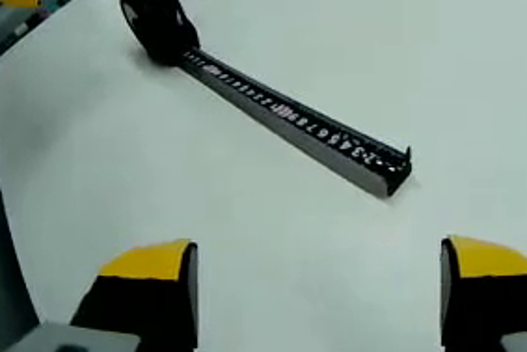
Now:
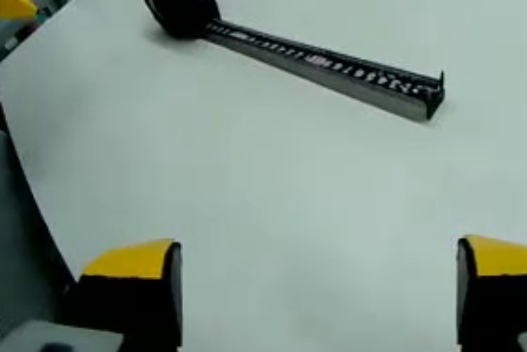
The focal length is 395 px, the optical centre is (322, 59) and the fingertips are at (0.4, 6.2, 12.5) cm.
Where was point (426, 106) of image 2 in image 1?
[387, 183]
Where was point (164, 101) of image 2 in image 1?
[138, 129]
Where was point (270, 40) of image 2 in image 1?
[242, 79]
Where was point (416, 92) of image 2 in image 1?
[379, 164]
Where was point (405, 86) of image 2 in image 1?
[368, 156]
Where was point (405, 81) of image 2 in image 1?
[369, 149]
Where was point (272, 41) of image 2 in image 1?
[243, 82]
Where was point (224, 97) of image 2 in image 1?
[189, 138]
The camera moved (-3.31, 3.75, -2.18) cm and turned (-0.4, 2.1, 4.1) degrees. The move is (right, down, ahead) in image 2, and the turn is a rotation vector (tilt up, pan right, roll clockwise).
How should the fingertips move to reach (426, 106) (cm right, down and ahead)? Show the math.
In image 1: (387, 183)
Lens distortion: small
With the camera's turn undone = (387, 183) rotated by (0.4, -2.1, -4.1) degrees = (381, 175)
Disparity in y = 175 − 106 = 69 px
Pixels from centre = 175 − 59 = 116 px
Depth = (focal length × move down − pixels from centre × move ahead) ÷ disparity = (395 × 3.75 − 116 × (-2.18)) ÷ 69 = (1481.25 − (-252.88)) ÷ 69 = 1734.13 ÷ 69 = 25.1 cm
Right of the camera ≈ 6.8 cm
Down from the camera ≈ 3.1 cm
From the fingertips = (right, down, depth) − fingertips = (6.8, 3.1, 25.1) − (0.4, 6.2, 12.5) = (6.4, -3.1, 12.6) cm
Is that point where the fingertips would close? no
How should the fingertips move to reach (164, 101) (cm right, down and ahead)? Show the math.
In image 1: (138, 129)
Lens distortion: too large to triangulate
Estimated depth ≈ 33.9 cm
Right of the camera ≈ -14.4 cm
Down from the camera ≈ 3.9 cm
From the fingertips = (right, down, depth) − fingertips = (-14.4, 3.9, 33.9) − (0.4, 6.2, 12.5) = (-14.8, -2.3, 21.4) cm
Is that point where the fingertips would close? no
